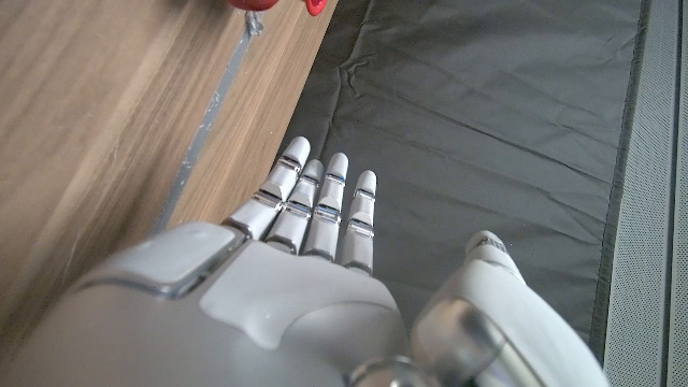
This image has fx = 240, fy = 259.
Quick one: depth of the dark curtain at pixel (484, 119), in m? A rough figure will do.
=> ~0.60 m
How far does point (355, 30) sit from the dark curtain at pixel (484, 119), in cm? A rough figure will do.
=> ~38 cm
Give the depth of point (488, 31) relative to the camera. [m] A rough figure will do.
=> ~0.63 m
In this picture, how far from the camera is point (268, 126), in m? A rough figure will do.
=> ~0.40 m
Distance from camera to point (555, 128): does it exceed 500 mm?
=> Yes
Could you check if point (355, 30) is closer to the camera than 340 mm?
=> No
